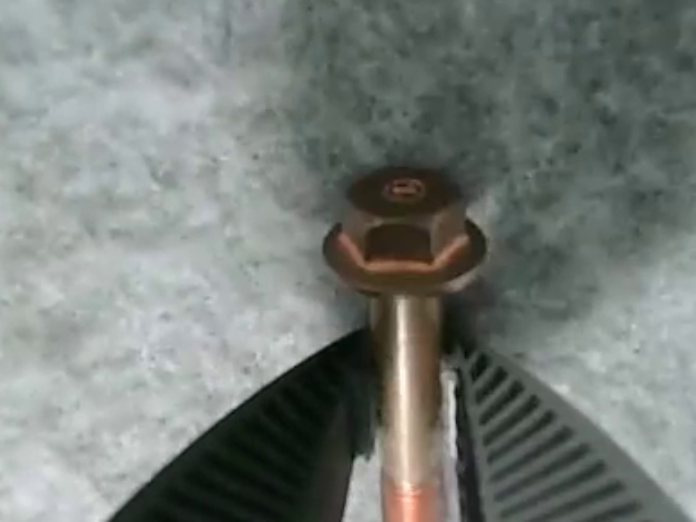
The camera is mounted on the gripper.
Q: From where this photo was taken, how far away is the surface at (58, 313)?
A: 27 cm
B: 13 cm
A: B
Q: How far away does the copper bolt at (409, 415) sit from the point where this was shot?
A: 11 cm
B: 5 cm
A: A
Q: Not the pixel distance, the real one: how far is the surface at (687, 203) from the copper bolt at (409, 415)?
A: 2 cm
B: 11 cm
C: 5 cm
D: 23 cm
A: C
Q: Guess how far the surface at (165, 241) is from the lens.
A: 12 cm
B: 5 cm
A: A
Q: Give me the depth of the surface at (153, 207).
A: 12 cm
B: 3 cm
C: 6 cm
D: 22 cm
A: A
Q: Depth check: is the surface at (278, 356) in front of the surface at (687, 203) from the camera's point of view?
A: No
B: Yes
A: A
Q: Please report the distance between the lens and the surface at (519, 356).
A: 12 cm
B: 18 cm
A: A
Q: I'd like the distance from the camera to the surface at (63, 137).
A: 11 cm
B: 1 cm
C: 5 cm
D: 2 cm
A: A
